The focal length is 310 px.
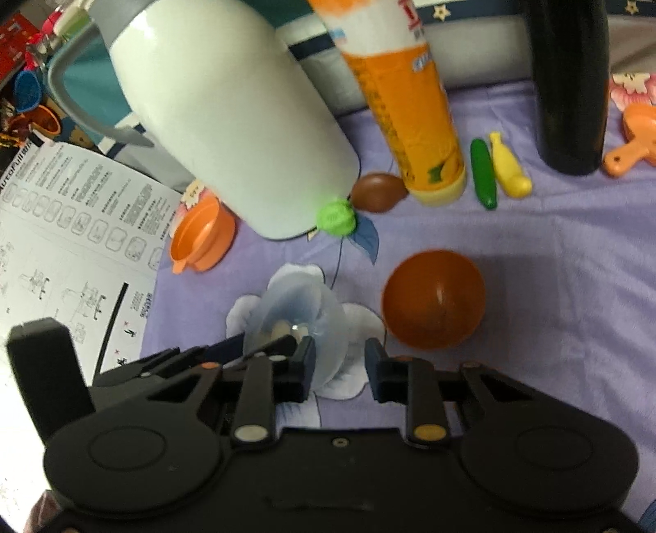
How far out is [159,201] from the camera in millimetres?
497

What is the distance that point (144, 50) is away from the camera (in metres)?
0.138

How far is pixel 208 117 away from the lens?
0.189 metres

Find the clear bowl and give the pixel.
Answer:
(295, 316)

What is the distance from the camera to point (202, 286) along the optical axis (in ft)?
1.127

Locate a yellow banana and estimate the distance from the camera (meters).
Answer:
(509, 164), 0.210 meters

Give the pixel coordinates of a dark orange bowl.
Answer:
(433,299)

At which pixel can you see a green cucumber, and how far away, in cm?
(482, 172), 22.3 cm

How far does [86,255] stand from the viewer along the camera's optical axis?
0.381m

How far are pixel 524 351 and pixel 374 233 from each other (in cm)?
15.4

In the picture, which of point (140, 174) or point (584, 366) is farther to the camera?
point (140, 174)

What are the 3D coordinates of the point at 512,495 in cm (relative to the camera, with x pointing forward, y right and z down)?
(3.4, 2.9, 3.8)

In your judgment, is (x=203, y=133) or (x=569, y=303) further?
(x=203, y=133)

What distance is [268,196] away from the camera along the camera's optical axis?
26.2 centimetres

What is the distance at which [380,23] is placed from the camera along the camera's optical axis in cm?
11.8

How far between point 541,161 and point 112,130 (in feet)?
1.205

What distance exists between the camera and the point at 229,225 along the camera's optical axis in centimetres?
34.7

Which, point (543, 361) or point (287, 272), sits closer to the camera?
point (543, 361)

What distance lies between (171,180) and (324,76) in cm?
37.9

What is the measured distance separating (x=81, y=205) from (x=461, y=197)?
597mm

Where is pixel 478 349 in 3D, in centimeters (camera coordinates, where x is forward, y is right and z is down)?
(18.0, 9.1, 5.2)
